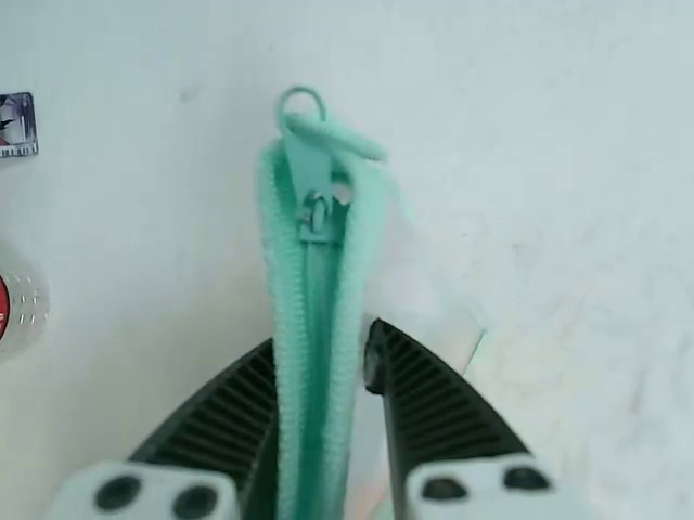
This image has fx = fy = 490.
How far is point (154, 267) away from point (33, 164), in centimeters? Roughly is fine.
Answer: 12 centimeters
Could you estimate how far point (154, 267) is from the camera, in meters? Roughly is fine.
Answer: 0.32 meters, roughly.
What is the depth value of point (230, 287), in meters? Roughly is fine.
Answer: Somewhere near 0.31 meters.
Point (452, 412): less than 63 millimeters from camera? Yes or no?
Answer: No
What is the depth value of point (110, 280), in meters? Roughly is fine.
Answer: 0.33 meters from the camera.
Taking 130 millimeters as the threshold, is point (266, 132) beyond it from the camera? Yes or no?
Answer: Yes
